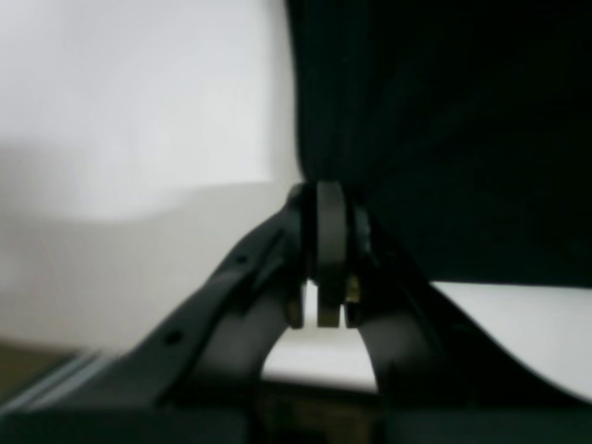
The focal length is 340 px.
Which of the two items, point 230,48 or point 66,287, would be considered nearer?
point 230,48

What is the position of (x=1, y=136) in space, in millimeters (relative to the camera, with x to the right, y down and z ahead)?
(-148, -43, 180)

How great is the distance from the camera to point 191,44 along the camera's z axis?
0.13m

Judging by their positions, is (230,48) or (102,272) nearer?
(230,48)

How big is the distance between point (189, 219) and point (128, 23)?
0.08 m

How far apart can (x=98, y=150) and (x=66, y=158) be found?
22 mm

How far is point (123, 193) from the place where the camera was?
6.29 inches

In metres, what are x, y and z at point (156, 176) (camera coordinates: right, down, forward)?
(-0.060, -0.020, 0.150)

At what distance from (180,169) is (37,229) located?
0.10 m

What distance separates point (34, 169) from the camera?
6.96 inches

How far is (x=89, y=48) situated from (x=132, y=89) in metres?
0.03

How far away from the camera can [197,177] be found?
0.14 meters

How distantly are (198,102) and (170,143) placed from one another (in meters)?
0.02

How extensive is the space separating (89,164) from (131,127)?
0.105 feet

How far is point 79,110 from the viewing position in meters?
0.16

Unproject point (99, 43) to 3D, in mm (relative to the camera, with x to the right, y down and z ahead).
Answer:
(-81, -74, 145)

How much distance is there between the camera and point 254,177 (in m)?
0.13

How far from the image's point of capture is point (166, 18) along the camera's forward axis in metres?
0.13

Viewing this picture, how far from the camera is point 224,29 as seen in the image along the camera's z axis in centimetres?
12.5

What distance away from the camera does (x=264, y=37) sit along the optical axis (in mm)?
121
